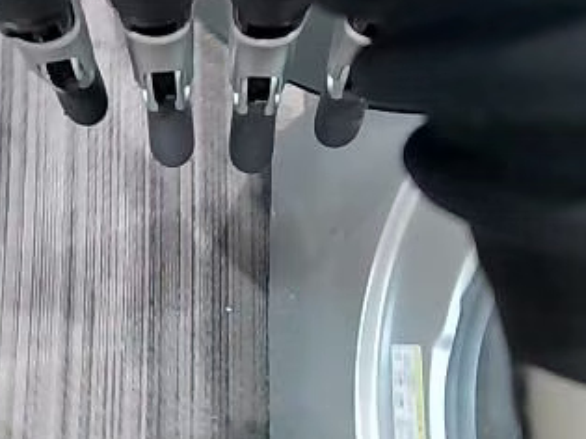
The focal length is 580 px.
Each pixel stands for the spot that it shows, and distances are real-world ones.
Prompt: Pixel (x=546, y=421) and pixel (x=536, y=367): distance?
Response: 0.9 centimeters.

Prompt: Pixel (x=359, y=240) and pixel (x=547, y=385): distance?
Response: 34.4 centimeters.

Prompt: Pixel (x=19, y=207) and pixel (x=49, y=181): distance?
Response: 3.5 centimeters.

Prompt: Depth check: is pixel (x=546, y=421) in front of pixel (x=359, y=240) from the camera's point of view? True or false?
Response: True.

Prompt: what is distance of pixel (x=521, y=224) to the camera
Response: 6.6 centimeters.

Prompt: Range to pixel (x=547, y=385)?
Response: 7.9 centimeters.

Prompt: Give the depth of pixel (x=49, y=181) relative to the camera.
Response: 51.0 centimeters.

